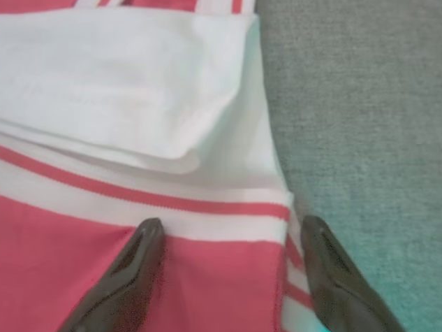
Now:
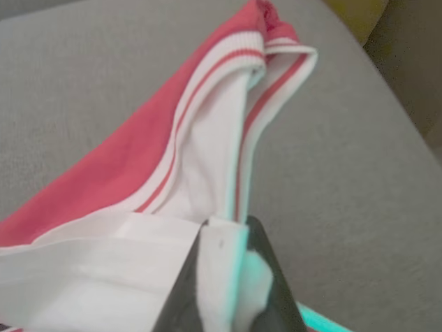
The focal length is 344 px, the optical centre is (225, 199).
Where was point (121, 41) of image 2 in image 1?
out of view
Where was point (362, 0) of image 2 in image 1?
out of view
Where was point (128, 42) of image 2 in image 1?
out of view
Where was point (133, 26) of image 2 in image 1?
out of view
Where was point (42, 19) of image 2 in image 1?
out of view
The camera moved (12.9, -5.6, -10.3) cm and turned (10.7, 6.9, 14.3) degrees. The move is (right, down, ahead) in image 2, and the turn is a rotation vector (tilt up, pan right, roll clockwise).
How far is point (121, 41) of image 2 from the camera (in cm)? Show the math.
Same point in image 1: out of view, so can't triangulate
Depth: about 32.6 cm
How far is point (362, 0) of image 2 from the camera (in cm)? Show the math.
Same point in image 1: out of view, so can't triangulate
Depth: about 52.2 cm
